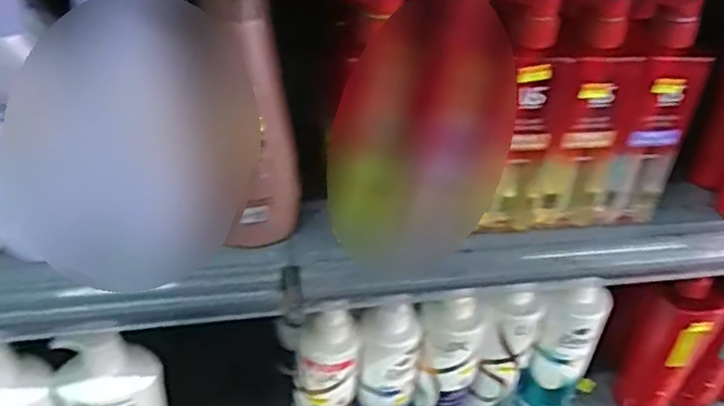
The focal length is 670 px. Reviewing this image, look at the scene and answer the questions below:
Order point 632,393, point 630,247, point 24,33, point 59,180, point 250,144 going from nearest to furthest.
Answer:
point 24,33
point 59,180
point 250,144
point 630,247
point 632,393

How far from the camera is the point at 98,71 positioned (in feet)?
1.552

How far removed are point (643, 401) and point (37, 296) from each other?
2.380 feet

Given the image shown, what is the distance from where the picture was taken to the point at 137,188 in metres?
0.528

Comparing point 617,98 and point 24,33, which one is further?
point 617,98

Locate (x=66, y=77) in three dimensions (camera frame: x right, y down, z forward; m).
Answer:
(-0.196, -0.084, 0.461)

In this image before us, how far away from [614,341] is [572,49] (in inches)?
20.32

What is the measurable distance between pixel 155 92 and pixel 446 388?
0.466 m

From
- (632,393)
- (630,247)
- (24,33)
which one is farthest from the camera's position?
(632,393)

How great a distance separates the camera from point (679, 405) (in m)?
0.859

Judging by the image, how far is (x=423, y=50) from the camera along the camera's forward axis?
49.5 centimetres

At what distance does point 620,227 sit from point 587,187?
0.057 meters

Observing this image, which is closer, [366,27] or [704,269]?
[366,27]

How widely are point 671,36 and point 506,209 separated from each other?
20.5 cm

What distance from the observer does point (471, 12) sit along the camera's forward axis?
1.587 feet

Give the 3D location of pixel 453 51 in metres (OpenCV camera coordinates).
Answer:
(0.069, -0.113, 0.495)

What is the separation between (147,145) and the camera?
0.517 metres

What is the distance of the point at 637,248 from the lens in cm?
64.4

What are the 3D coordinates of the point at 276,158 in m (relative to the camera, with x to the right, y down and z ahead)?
(-0.068, -0.036, 0.544)

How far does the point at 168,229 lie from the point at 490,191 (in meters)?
0.267

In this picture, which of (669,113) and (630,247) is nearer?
(669,113)

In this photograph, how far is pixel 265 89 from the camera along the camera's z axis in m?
0.512

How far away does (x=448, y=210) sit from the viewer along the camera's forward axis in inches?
22.70
